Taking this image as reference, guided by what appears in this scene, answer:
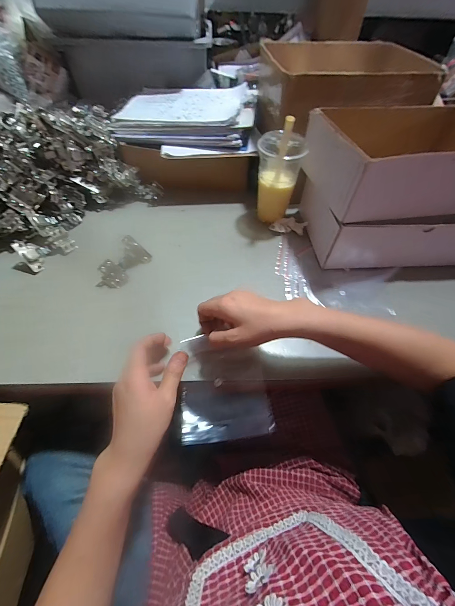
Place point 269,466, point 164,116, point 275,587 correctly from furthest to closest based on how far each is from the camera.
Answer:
point 164,116 > point 269,466 > point 275,587

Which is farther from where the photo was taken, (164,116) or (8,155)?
(164,116)

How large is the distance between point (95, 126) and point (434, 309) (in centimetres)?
77.0

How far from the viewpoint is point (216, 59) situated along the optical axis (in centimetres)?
86.5

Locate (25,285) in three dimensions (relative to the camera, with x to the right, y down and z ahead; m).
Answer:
(-0.359, -0.031, 0.464)

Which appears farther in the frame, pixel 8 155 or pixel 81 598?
pixel 8 155

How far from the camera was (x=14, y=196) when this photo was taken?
48.7 cm

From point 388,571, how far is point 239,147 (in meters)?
0.656

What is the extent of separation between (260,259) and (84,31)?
0.682m

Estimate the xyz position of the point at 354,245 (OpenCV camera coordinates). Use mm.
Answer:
(224, -102, 461)

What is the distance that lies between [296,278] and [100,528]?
1.425 feet

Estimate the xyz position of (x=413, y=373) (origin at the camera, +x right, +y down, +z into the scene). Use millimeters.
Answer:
(227, 86, 318)

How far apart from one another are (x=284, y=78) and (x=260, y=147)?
0.393ft

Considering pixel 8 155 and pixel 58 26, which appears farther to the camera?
pixel 58 26

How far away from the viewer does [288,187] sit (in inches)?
20.25

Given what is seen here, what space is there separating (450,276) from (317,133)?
1.314 feet

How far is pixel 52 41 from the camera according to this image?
2.091 ft

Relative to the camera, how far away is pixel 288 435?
1.555 feet

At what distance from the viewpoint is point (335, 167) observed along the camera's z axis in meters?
0.424

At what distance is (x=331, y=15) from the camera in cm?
68.8

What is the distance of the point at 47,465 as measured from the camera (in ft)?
1.444

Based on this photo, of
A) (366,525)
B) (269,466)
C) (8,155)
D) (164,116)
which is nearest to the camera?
(366,525)

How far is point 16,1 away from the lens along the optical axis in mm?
657
